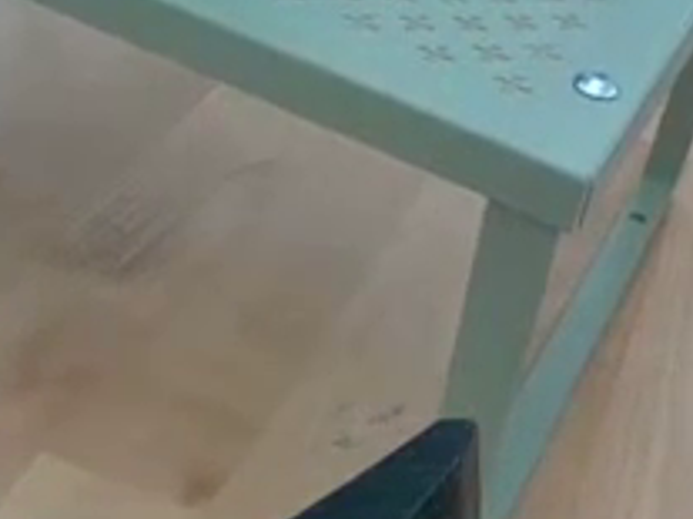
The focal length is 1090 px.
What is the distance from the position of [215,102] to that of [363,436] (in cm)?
17.1

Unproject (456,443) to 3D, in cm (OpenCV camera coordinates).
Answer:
(1.0, 1.7, 9.9)

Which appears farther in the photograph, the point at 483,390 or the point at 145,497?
the point at 145,497

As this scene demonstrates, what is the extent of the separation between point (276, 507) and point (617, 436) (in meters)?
0.109

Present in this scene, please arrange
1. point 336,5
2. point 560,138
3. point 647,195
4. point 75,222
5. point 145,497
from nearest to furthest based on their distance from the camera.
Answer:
point 560,138
point 336,5
point 145,497
point 75,222
point 647,195

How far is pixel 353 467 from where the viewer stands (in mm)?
322

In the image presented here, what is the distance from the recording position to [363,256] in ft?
1.277

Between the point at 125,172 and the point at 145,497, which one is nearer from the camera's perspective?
the point at 145,497

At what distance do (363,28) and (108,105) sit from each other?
24.4 centimetres

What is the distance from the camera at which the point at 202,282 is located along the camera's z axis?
372 millimetres

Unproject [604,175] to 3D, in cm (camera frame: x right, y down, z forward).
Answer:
(4.6, -1.5, 19.0)

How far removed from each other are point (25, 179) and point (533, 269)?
0.245 m

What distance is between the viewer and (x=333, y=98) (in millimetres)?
199

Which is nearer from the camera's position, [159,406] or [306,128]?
[159,406]

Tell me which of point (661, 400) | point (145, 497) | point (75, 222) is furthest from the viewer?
point (75, 222)

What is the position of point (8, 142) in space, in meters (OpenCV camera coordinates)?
(-0.114, -0.041, 0.415)

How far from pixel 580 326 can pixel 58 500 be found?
17.0 cm

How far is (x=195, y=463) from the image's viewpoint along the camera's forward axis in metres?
0.320

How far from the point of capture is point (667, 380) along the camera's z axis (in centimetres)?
35.9

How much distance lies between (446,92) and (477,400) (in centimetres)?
6.9

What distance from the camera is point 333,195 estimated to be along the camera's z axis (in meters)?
0.412

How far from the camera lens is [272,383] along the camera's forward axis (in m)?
0.343

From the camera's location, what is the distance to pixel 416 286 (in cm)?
38.0
